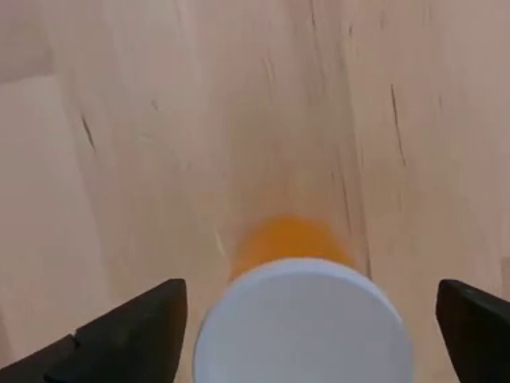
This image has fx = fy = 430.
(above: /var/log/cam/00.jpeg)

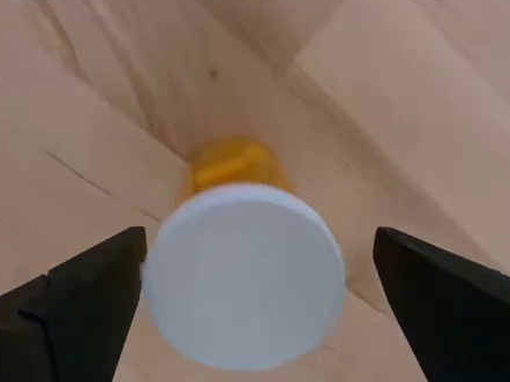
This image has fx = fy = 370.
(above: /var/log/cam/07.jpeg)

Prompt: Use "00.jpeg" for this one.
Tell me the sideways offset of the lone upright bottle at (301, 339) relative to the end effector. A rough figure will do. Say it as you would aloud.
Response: six millimetres to the left

